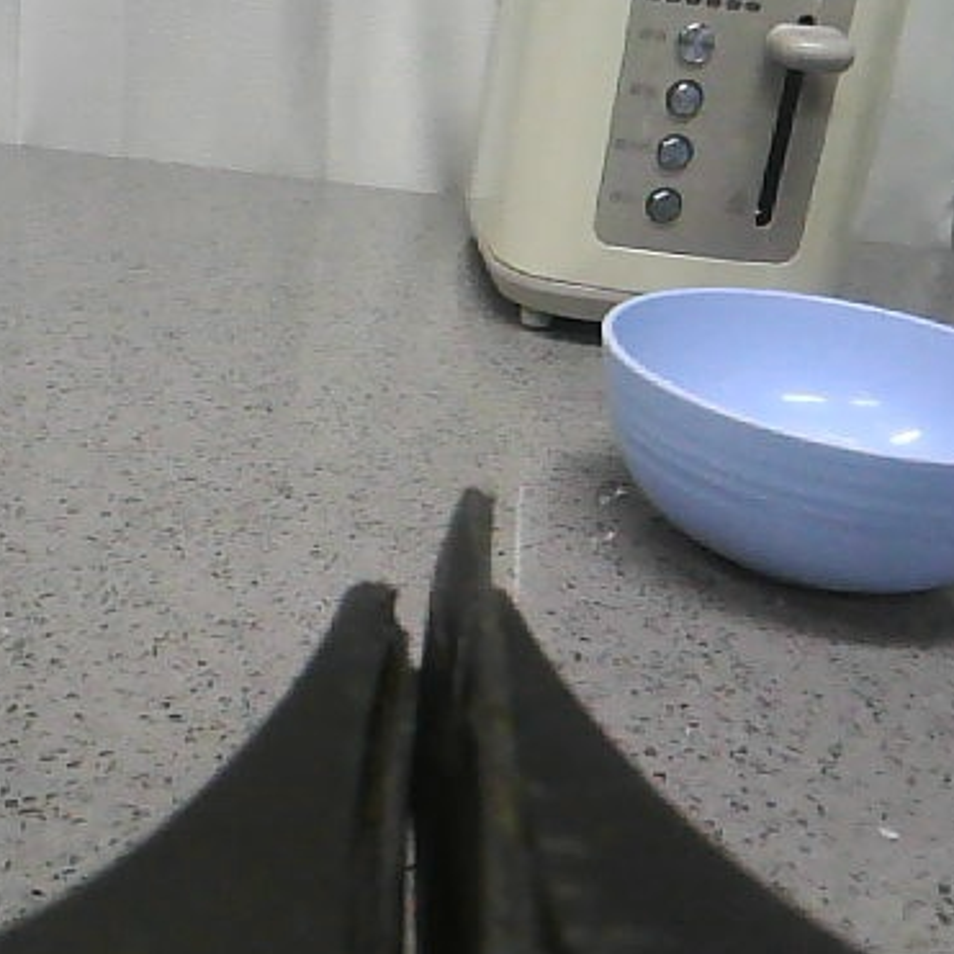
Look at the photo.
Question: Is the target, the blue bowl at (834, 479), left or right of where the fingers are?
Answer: Right

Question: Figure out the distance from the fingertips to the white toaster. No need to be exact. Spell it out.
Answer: Four hundred three millimetres

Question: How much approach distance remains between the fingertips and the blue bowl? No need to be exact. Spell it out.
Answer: One hundred seventy-five millimetres

